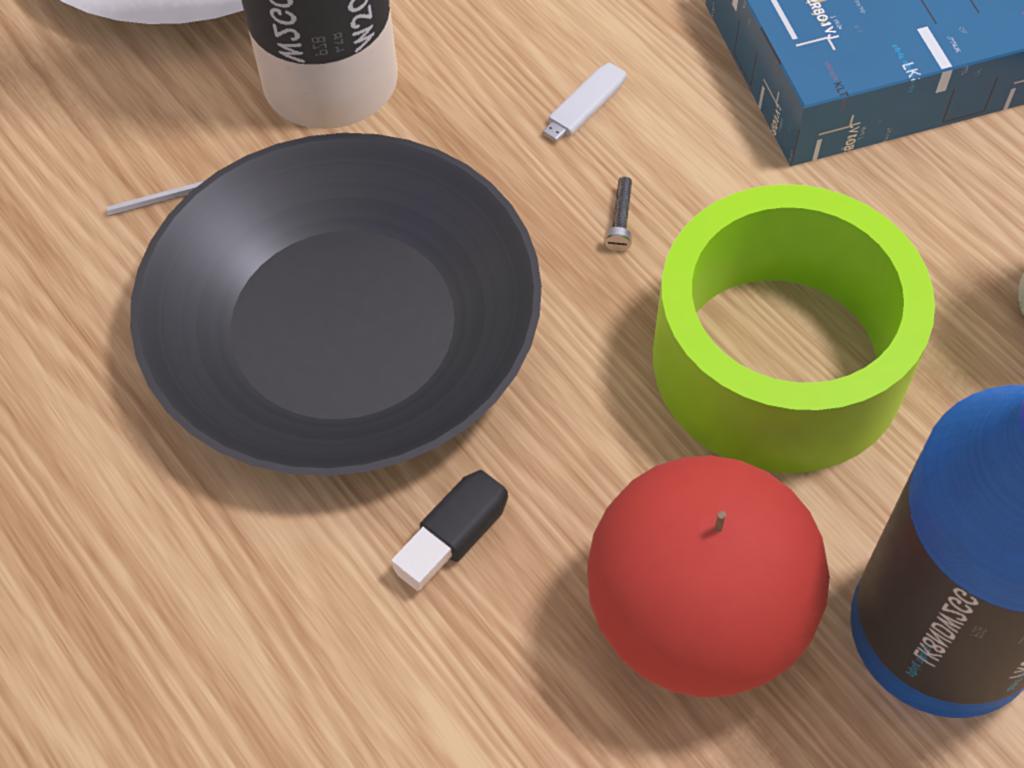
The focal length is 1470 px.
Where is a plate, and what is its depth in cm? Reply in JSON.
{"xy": [335, 304], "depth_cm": 58.2}
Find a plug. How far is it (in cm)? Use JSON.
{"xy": [451, 528], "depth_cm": 52.1}
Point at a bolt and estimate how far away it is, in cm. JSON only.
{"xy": [620, 220], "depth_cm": 59.5}
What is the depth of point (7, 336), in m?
0.582
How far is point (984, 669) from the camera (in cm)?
45.6
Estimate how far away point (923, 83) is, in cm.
59.6
